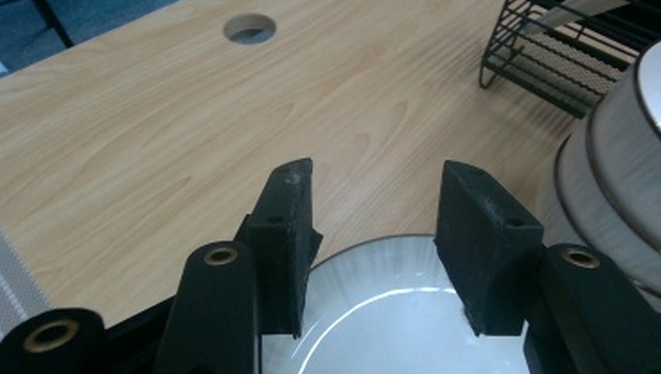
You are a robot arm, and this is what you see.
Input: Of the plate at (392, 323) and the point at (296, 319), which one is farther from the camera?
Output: The plate at (392, 323).
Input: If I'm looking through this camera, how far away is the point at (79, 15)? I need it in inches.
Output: About 54.9 inches.
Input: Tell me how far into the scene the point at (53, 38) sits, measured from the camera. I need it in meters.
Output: About 1.311 meters.
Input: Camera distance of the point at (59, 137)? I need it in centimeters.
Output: About 28.9 centimeters.
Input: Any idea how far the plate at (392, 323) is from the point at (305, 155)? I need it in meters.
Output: About 0.133 meters.
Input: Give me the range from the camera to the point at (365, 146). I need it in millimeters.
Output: About 291 millimeters.
